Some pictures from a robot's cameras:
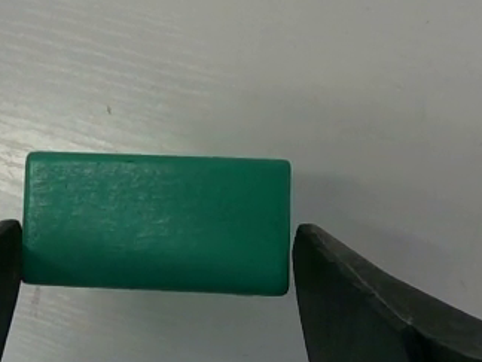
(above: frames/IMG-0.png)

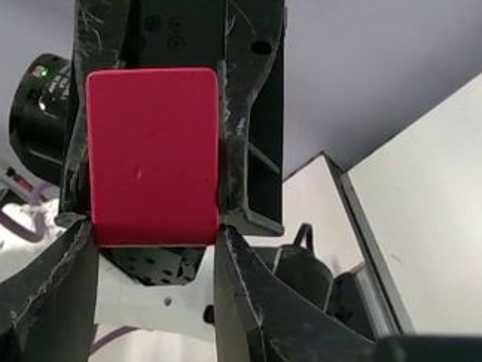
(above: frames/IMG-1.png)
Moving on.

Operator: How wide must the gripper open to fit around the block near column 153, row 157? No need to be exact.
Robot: about 30 mm
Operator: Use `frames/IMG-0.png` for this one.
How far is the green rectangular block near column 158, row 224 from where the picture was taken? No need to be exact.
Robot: about 129 mm
